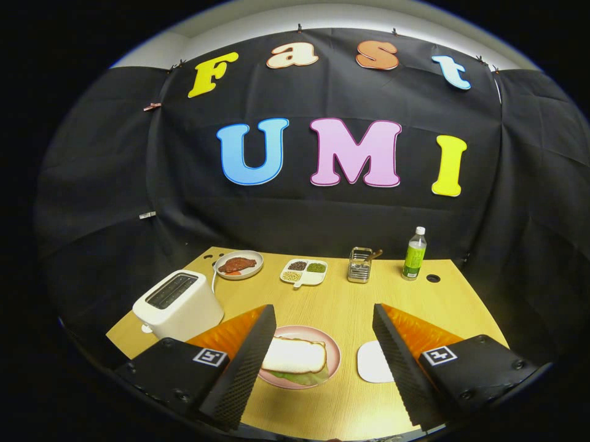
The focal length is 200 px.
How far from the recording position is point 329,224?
0.822 m

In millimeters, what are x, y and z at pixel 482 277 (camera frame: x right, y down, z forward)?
(899, 314, 627)

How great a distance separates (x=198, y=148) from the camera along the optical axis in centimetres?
84.7

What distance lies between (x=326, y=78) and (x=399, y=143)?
43.3cm

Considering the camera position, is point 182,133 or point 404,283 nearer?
point 404,283

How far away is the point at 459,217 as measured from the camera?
662 millimetres

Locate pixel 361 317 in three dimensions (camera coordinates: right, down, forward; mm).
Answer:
(168, 299, 461)

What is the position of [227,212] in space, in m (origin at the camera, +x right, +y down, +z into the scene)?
(-0.322, -0.050, 0.923)

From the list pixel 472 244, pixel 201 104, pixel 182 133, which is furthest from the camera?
pixel 182 133

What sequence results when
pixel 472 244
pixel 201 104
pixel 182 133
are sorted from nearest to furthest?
1. pixel 472 244
2. pixel 201 104
3. pixel 182 133

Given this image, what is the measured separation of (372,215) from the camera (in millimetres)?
764

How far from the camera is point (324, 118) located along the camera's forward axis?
675mm

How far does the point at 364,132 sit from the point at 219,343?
791 millimetres

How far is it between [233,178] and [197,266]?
466 millimetres

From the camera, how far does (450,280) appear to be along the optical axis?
52.9cm

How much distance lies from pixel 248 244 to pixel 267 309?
849 millimetres

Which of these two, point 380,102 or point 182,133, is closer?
point 380,102

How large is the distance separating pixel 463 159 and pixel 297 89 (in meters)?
0.762

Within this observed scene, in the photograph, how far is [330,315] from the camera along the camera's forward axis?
19.20 inches

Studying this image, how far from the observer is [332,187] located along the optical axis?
2.510 feet

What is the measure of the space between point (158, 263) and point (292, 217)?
2.920ft

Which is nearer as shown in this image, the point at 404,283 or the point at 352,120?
the point at 404,283

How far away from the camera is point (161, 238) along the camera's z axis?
3.370 ft
